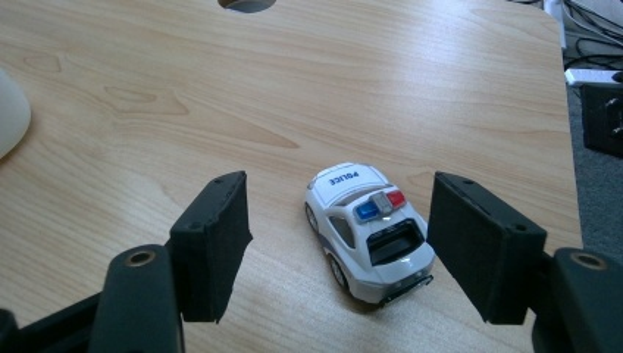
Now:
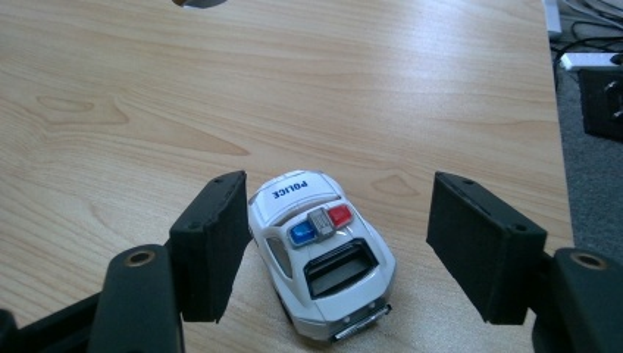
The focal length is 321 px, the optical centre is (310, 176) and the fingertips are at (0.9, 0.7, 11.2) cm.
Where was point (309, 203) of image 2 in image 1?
[362, 189]
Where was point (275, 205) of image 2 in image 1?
[332, 190]
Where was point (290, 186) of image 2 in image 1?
[343, 175]
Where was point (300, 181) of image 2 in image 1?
[352, 171]
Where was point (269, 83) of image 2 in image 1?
[313, 85]
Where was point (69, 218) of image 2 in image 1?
[144, 195]
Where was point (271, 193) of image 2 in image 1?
[327, 180]
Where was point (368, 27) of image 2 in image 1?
[398, 38]
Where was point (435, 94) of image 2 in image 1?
[461, 103]
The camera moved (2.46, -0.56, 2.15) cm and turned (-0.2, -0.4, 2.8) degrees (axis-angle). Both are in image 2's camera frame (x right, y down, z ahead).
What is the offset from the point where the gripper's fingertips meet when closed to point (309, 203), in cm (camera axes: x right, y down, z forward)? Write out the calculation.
Match in image 1: (362, 189)
Lens distortion: small
Corrected for the turn = (362, 189) rotated by (0.2, 0.4, -2.8) degrees = (365, 185)
Parallax in x = 365 − 309 = 56 px
Pixels from centre = 365 − 310 = 55 px
Depth = (focal length × move right − pixels from centre × move ahead) ÷ parallax = (321 × 2.46 − 55 × 2.15) ÷ 56 = (789.66 − 118.25) ÷ 56 = 671.41 ÷ 56 = 12.0 cm
Right of the camera = (x − centre x) × depth ÷ focal length = (309 − 310) × 12.0 ÷ 321 = 0.0 cm
Down from the camera = (y − centre y) × depth ÷ focal length = (203 − 176) × 12.0 ÷ 321 = 1.0 cm
From the fingertips = (right, down, depth) − fingertips = (0.0, 1.0, 12.0) − (0.9, 0.7, 11.2) = (-0.9, 0.3, 0.8) cm
Is that point where the fingertips would close? maybe
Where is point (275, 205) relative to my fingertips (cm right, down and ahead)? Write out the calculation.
Match in image 1: (332, 190)
Lens distortion: small
Corrected for the turn = (332, 190) rotated by (0.2, 0.4, -2.8) degrees = (335, 188)
Parallax in x = 335 − 275 = 60 px
Pixels from centre = 335 − 310 = 25 px
Depth = (focal length × move right − pixels from centre × move ahead) ÷ parallax = (321 × 2.46 − 25 × 2.15) ÷ 60 = (789.66 − 53.75) ÷ 60 = 735.91 ÷ 60 = 12.3 cm
Right of the camera = (x − centre x) × depth ÷ focal length = (275 − 310) × 12.3 ÷ 321 = -1.3 cm
Down from the camera = (y − centre y) × depth ÷ focal length = (205 − 176) × 12.3 ÷ 321 = 1.1 cm
From the fingertips = (right, down, depth) − fingertips = (-1.3, 1.1, 12.3) − (0.9, 0.7, 11.2) = (-2.2, 0.4, 1.1) cm
Is that point where the fingertips would close? maybe
